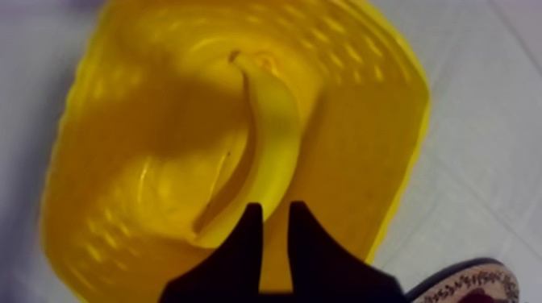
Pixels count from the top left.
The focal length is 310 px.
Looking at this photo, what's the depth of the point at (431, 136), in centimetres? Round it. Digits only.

29

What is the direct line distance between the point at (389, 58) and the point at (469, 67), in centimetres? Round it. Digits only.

21

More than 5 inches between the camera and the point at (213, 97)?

yes

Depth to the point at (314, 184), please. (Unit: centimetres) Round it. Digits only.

25

